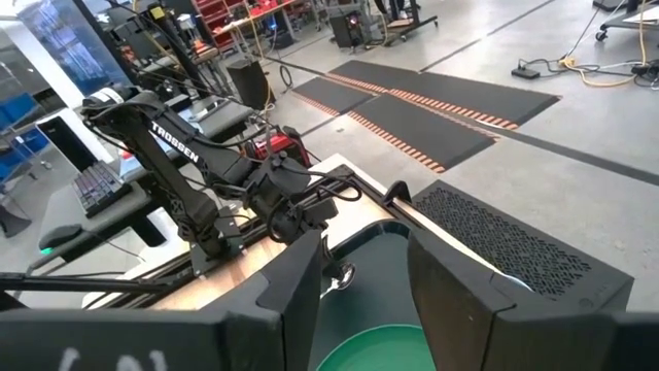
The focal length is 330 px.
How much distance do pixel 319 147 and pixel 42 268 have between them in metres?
2.348

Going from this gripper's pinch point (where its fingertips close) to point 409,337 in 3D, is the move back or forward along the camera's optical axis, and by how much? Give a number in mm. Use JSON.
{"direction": "forward", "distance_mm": 362}

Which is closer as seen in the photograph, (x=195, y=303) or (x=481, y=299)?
(x=481, y=299)

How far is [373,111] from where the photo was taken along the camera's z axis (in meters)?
3.423

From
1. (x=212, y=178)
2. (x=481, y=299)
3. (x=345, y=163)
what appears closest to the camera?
(x=481, y=299)

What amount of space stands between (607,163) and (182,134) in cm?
225.0

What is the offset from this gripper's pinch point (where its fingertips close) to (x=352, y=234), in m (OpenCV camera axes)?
(0.031, 0.077, 0.610)

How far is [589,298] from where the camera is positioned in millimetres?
733

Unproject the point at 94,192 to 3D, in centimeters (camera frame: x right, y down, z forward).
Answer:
(-94.0, 1.0, 130.4)

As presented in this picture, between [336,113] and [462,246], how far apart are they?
126.24 inches

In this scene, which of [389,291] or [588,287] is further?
[588,287]

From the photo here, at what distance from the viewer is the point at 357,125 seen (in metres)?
3.284

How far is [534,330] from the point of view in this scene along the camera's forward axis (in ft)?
0.155

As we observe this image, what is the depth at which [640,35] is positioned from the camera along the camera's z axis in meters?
2.794

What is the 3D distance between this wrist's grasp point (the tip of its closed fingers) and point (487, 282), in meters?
0.046

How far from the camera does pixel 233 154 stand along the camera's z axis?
569 millimetres

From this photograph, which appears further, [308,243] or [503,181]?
[503,181]

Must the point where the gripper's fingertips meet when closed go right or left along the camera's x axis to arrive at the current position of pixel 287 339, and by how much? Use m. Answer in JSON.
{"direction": "left", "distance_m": 0.019}

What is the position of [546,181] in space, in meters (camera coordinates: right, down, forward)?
(1.235, -0.046, 1.928)

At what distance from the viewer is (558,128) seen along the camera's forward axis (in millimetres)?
2269

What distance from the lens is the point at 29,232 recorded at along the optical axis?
372.3 cm

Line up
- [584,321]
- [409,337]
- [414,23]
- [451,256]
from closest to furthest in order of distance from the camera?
[584,321] → [451,256] → [409,337] → [414,23]

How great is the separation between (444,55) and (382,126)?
162.3cm

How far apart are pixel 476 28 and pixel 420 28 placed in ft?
3.302

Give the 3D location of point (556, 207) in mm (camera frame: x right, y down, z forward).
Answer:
(1184, 95, 1761)

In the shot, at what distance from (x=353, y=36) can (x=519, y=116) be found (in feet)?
11.246

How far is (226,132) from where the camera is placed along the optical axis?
129.5 centimetres
